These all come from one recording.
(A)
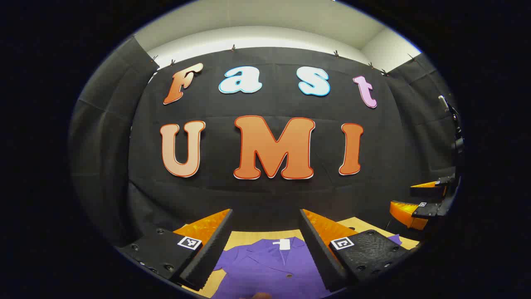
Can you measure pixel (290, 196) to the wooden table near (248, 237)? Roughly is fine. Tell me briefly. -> approx 14 in
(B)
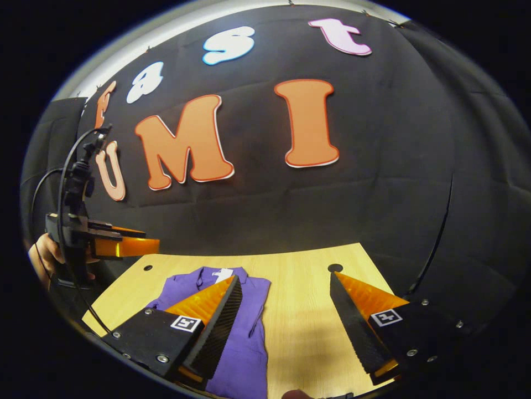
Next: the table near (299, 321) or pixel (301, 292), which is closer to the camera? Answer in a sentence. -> The table near (299, 321) is nearer the lens.
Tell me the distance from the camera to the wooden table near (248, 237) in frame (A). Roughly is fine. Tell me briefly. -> About 24 in.
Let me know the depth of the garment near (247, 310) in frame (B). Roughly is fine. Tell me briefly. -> 15 in from the camera.
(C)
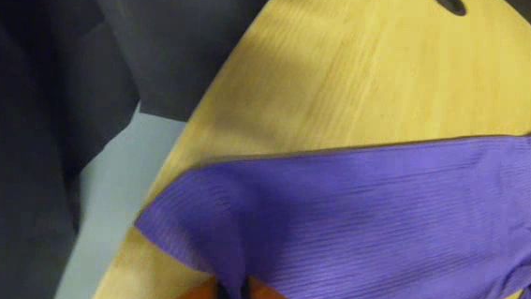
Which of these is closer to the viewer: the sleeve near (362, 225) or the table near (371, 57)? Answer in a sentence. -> The sleeve sits closer.
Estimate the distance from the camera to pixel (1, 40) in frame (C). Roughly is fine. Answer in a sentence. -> That's 10 in.
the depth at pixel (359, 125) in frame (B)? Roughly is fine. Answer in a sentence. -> I'd estimate 16 in.
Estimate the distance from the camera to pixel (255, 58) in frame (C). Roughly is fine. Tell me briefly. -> Somewhere near 7 in.
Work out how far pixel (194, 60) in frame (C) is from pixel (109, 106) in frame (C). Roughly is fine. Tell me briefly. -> roughly 11 in
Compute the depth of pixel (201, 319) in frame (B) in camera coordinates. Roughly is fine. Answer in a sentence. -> I'd estimate 3 in.
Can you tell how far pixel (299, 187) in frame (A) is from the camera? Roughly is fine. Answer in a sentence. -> I'd estimate 24 in.
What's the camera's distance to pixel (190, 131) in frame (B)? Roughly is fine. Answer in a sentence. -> It's 18 in away.
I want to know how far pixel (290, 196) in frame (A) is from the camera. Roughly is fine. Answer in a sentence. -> It's about 24 in away.
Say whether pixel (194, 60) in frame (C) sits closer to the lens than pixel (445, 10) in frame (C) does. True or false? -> false
